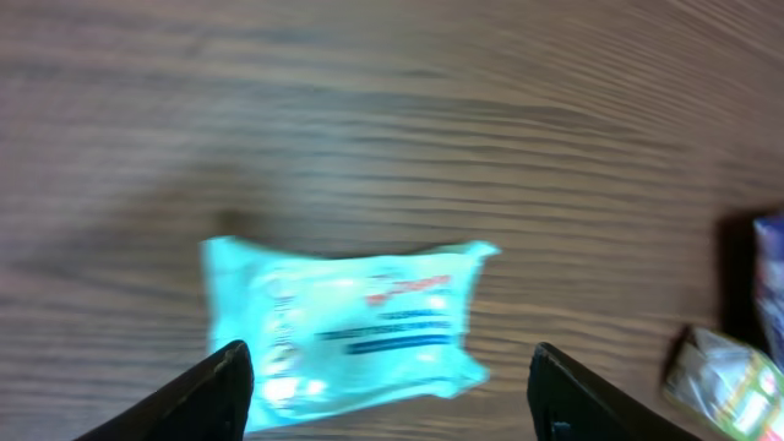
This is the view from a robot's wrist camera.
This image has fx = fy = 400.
Query: Robot, is the green packet at (725,380) under 13 centimeters from your finger tips? True or false?
Result: False.
